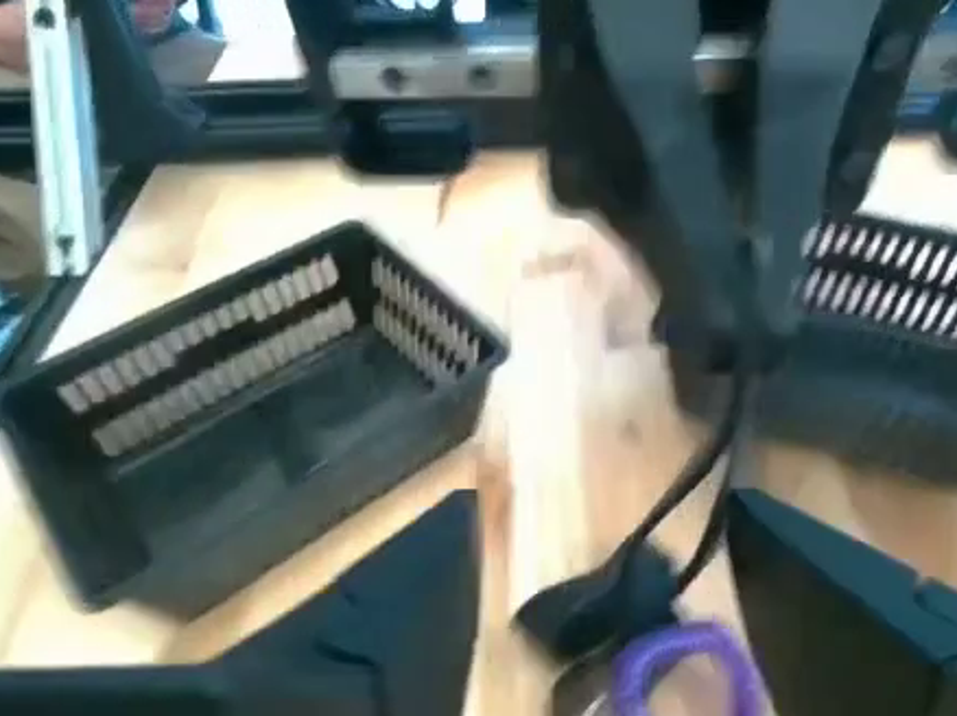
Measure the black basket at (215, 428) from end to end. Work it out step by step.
Real span ~ 15.4 cm
Endpoints: (46, 524), (478, 319)
Span in pixels = sqrt((478 - 46)**2 + (524 - 319)**2) = 478 px
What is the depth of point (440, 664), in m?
0.08
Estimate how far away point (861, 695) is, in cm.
7.0
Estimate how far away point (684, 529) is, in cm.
27.2
